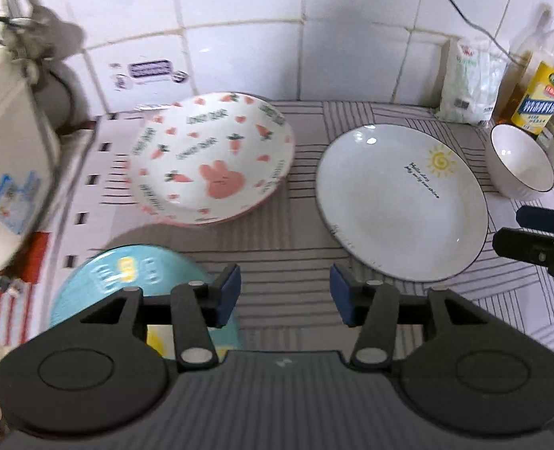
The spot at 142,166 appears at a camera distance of 12.9 in.
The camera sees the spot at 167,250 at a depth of 10.2 in.
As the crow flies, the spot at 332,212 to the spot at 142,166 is 8.9 in.
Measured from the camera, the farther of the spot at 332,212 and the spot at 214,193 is the spot at 214,193.
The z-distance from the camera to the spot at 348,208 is 11.3 in.
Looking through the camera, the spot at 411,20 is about 11.6 in away.
